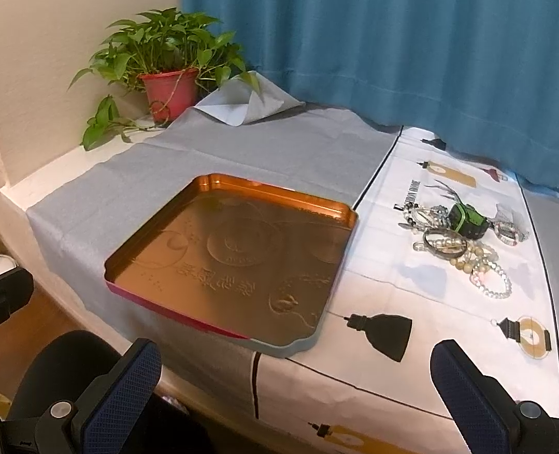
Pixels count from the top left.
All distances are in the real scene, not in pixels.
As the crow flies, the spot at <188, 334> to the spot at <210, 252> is eleven centimetres.
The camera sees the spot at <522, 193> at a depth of fifty-five centimetres.
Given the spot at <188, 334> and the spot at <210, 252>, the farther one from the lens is the spot at <210, 252>.
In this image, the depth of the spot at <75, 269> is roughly thirty-nine centimetres.
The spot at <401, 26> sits fifty-seven centimetres from the camera.
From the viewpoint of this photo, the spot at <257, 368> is twenty-seven centimetres away.
